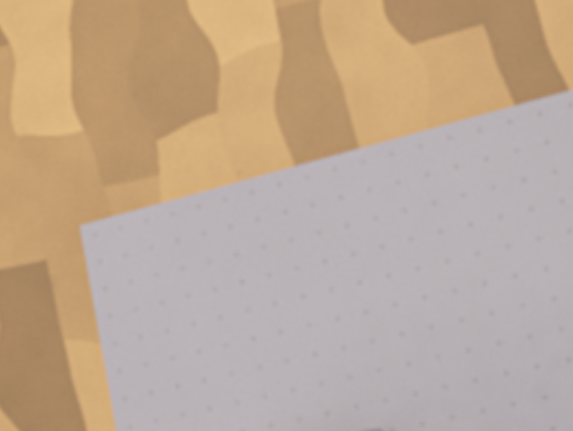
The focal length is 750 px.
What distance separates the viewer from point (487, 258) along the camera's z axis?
24.5cm

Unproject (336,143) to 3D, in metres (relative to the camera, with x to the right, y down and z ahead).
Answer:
(0.018, -0.025, 0.271)

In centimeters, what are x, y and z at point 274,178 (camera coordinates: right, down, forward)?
(-0.4, -1.2, 27.1)

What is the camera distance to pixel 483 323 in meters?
0.240

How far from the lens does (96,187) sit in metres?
0.293

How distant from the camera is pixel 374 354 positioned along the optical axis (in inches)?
9.76

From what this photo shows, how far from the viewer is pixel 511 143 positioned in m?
0.251

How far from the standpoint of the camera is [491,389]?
235mm

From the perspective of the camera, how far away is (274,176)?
0.271 m

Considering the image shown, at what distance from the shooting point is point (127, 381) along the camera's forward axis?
0.270 m

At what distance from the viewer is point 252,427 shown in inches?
10.00
